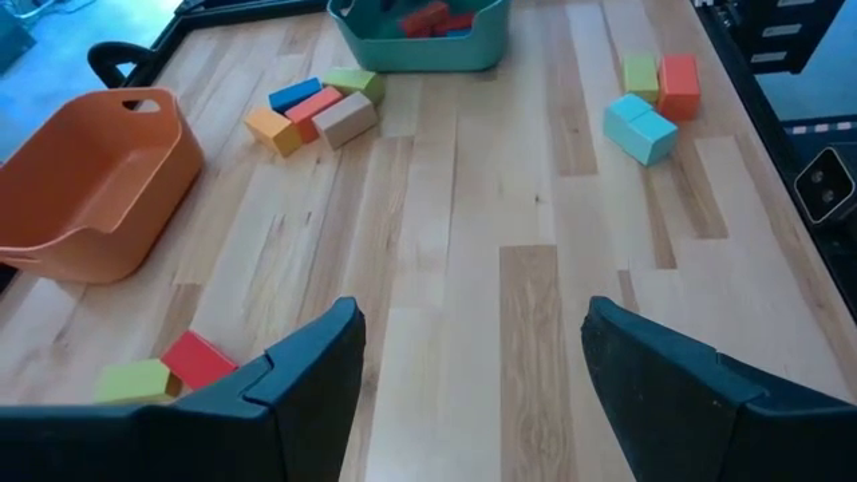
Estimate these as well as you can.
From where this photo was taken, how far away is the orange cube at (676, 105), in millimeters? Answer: 404 millimeters
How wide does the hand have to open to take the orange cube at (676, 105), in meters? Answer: 0.03 meters
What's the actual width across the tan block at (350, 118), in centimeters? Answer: 4 centimeters
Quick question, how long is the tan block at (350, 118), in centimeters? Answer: 6 centimeters
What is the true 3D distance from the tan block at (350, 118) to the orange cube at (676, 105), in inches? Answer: 13 inches
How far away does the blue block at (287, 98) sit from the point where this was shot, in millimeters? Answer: 489 millimeters
